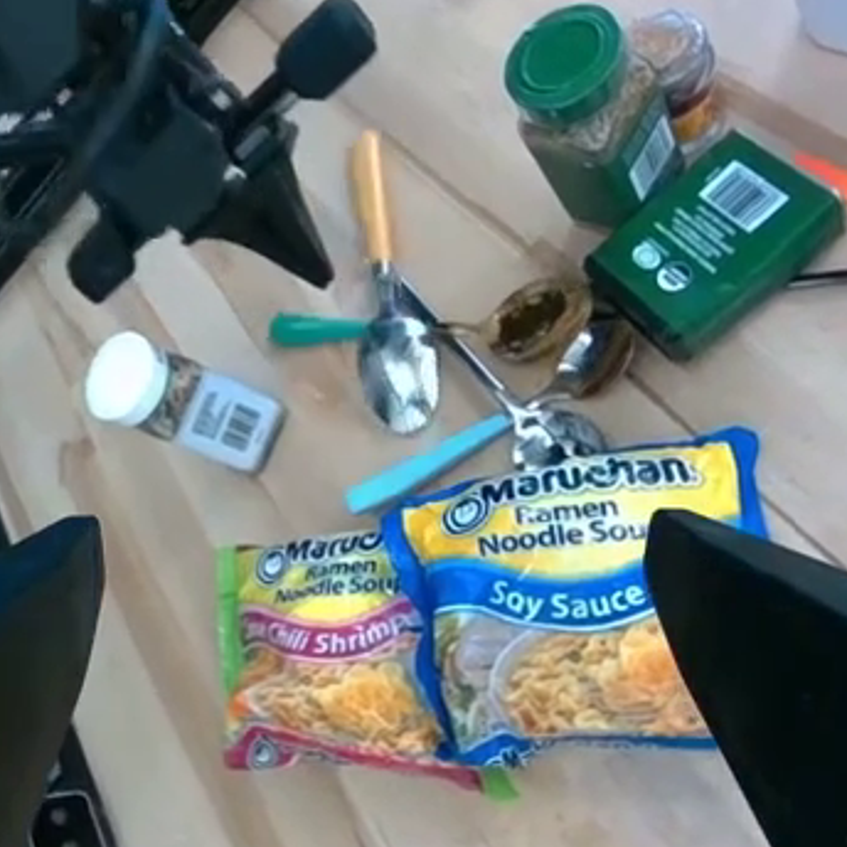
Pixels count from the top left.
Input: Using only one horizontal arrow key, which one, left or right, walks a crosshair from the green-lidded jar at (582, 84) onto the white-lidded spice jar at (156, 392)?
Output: left
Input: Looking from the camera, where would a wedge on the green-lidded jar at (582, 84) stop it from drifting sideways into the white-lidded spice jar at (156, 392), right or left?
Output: left
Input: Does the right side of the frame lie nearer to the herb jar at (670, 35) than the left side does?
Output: yes
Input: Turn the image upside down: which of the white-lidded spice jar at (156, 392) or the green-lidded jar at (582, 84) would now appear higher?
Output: the white-lidded spice jar
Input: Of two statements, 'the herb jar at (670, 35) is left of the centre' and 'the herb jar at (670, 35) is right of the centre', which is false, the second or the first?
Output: the first
